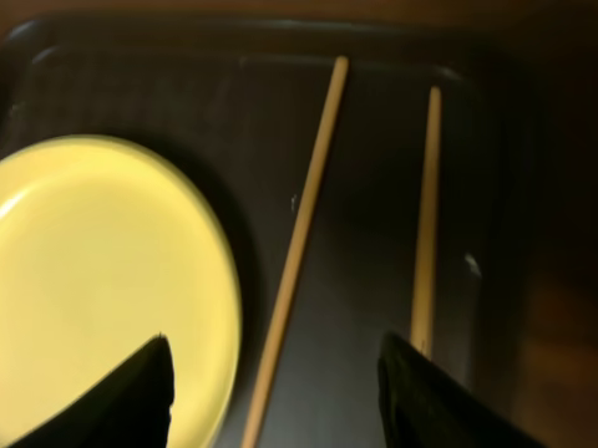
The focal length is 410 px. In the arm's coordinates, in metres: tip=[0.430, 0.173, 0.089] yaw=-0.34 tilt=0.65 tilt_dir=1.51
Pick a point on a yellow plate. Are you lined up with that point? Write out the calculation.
Yellow plate: pixel (74, 263)
Spot straight below the gripper: (310, 338)
Offset right in the image ~ -0.122 m
Offset up in the image ~ 0.035 m
Image right, in the arm's axes = (cos(yaw), sin(yaw)) = (cos(-0.34), sin(-0.34)) = (0.943, -0.333)
Image up, in the arm's axes = (-sin(yaw), cos(yaw)) = (0.333, 0.943)
Move = offset right * image right + offset up * image up = -0.122 * (0.943, -0.333) + 0.035 * (0.333, 0.943) = (-0.103, 0.074) m
New position = tip + move = (0.430, 0.173) + (-0.103, 0.074) = (0.327, 0.247) m
Length of the move = sqrt((-0.103)**2 + 0.074**2) = 0.127 m
Lined up (within 0.02 m)? 0.127 >= 0.02, so no
